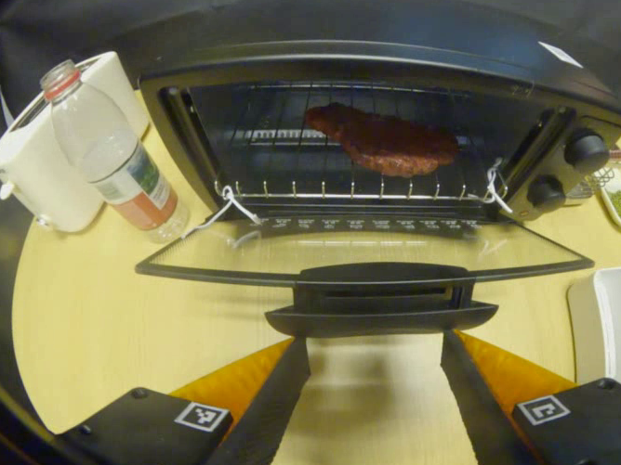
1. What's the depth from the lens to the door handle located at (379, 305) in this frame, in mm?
about 140 mm
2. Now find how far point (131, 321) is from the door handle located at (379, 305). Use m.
about 0.263 m
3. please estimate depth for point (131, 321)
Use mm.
about 259 mm
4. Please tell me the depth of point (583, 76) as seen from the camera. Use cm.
about 10.5 cm
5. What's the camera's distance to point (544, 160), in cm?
about 15.4 cm
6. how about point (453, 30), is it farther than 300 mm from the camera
no
